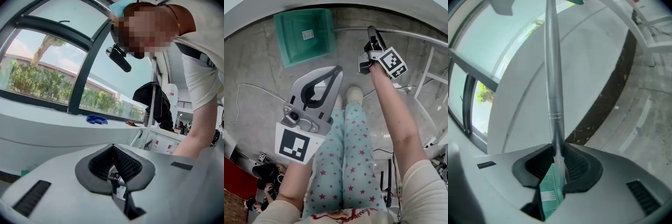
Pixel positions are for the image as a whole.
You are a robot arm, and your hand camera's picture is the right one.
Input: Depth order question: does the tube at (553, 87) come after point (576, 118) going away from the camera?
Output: nope
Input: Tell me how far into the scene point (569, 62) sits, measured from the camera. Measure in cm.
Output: roughly 16.3 cm
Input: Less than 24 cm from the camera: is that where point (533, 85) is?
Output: yep
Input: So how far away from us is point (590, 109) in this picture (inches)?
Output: roughly 8.1 in
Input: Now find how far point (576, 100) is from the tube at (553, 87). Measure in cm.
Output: roughly 13.9 cm
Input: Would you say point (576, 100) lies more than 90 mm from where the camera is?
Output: yep
